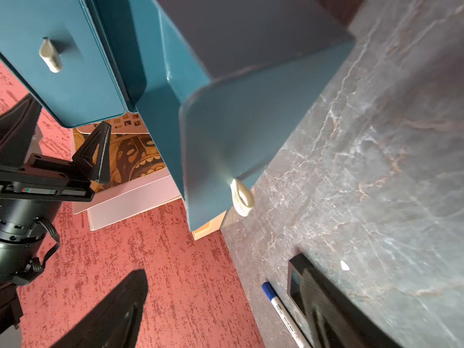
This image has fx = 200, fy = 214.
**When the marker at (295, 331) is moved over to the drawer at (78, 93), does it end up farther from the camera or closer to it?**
closer

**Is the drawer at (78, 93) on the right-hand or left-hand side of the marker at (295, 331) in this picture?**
left

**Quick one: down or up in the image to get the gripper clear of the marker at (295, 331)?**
up

